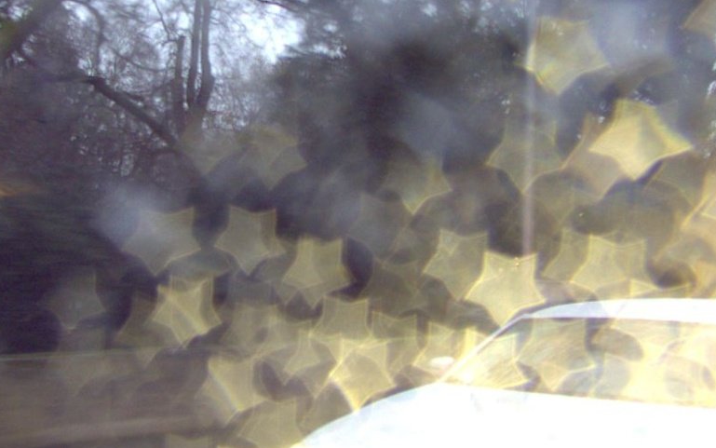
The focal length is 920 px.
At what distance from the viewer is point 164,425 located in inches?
330

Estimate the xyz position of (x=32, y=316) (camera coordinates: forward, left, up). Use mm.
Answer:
(8714, 3199, -867)

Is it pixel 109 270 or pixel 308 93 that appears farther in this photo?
pixel 308 93

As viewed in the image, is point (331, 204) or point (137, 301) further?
point (331, 204)

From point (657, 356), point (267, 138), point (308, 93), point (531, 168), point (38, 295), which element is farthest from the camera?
point (531, 168)

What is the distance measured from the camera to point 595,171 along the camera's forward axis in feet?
58.1

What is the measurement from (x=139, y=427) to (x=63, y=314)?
156cm

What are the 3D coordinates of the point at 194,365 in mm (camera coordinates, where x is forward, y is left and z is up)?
(8712, 1565, -1304)

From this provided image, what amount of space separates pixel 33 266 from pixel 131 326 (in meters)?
1.38

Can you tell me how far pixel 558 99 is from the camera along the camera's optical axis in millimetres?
17447

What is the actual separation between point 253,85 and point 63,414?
6175 mm

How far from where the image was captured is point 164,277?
9829 millimetres

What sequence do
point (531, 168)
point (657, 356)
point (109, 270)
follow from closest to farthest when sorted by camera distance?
point (657, 356)
point (109, 270)
point (531, 168)

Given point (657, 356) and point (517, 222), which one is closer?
point (657, 356)

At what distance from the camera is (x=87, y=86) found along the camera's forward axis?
2219 centimetres

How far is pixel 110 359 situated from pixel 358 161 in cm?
554

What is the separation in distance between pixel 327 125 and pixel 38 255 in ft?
15.8

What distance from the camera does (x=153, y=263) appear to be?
32.1 ft

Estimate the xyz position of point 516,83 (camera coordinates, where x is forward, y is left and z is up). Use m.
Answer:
(16.57, -2.56, 2.27)

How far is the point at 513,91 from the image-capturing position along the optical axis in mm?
17525

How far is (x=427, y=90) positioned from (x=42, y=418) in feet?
27.7

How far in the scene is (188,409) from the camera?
28.2 ft

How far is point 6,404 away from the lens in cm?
706
